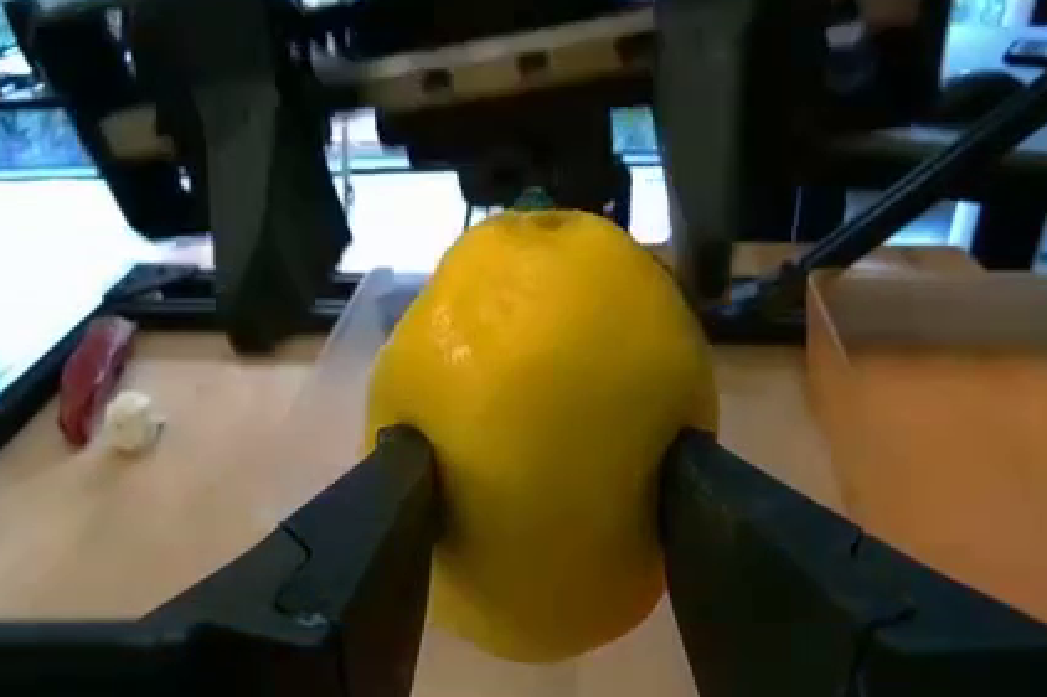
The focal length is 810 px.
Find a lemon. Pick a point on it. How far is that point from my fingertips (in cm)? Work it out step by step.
Where the fingertips would meet: at (555, 463), depth ≈ 11.0 cm
Lemon: at (542, 365), depth ≈ 9.2 cm
Forward = object depth - fingertip depth = 9.2 - 11.0 = -1.8 cm
Right of the fingertips ≈ -0.3 cm
Down from the fingertips ≈ -1.4 cm
Straight-line distance = √(forward² + right² + down²) = √((-1.8)² + (-0.3)² + (-1.4)²) = 2.3 cm
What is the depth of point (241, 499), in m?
0.466
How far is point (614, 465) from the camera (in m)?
0.095
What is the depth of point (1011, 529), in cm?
41.4
